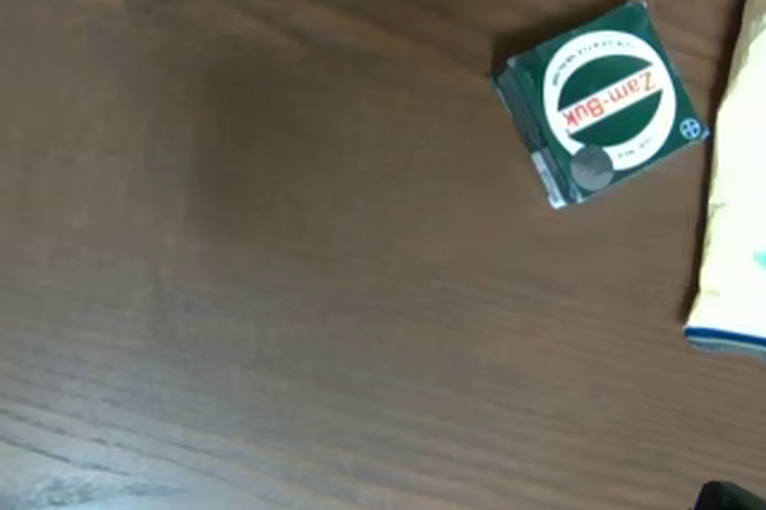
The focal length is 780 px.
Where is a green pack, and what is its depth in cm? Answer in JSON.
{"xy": [594, 94], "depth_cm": 30.4}
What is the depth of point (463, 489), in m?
0.315
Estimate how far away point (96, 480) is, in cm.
29.6
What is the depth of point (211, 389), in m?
0.304
